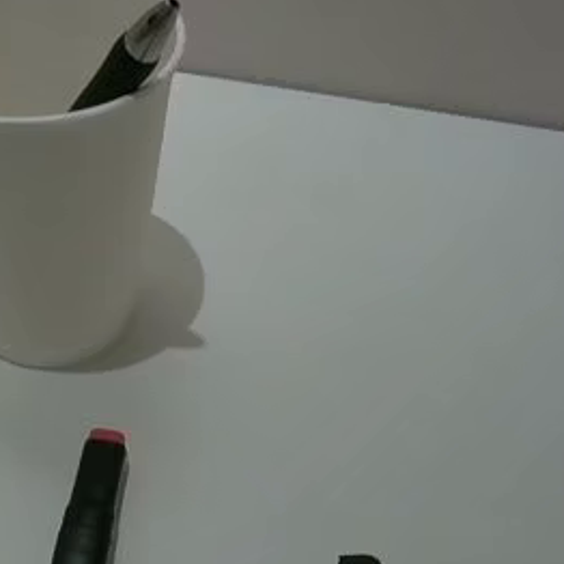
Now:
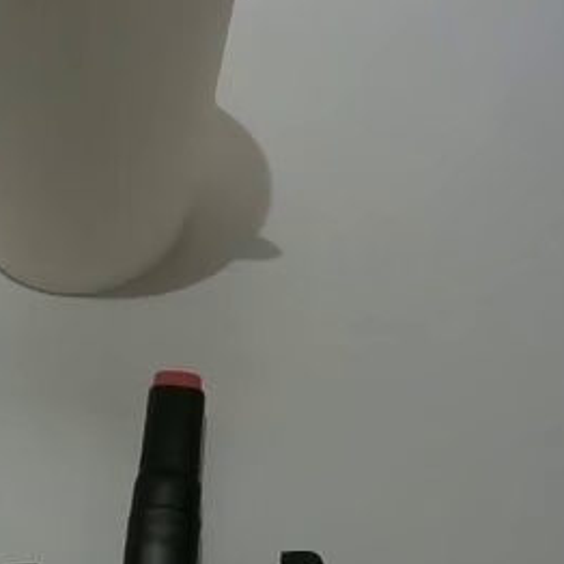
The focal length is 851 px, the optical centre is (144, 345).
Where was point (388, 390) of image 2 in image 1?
[276, 453]
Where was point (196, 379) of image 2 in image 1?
[121, 436]
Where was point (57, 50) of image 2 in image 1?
[21, 202]
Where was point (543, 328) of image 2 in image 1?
[406, 411]
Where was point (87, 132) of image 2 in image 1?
[45, 254]
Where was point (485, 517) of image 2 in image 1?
[336, 552]
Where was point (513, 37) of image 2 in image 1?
[417, 178]
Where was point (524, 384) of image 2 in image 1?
[383, 453]
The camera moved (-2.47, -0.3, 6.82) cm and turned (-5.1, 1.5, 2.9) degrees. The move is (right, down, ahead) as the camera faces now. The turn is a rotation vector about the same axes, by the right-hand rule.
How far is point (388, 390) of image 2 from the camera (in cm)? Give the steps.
Same point in image 1: (276, 453)
Lens distortion: small
Corrected for the turn = (276, 453) rotated by (5.1, -1.5, -2.9) degrees = (256, 370)
Shift in x = 256 - 388 = -132 px
Pixels from centre = 256 - 144 = 112 px
Depth = (focal length * move right - pixels from centre * move ahead) / shift = (851 * (-2.47) - 112 * 6.82) / (-132) = (-2101.97 - 763.84) / (-132) = -2865.81 / (-132) = 21.7 cm
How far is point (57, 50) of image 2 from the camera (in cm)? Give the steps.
Same point in image 1: (21, 202)
Lens distortion: small
Corrected for the turn = (21, 202) rotated by (5.1, -1.5, -2.9) degrees = (-14, 129)
Shift in y = 129 - 50 = 79 px
Pixels from centre = 129 - 345 = -216 px
Depth = (focal length * move down - pixels from centre * move ahead) / shift = (851 * (-0.3) - (-216) * 6.82) / 79 = (-255.3 - (-1473.12)) / 79 = 1217.82 / 79 = 15.4 cm
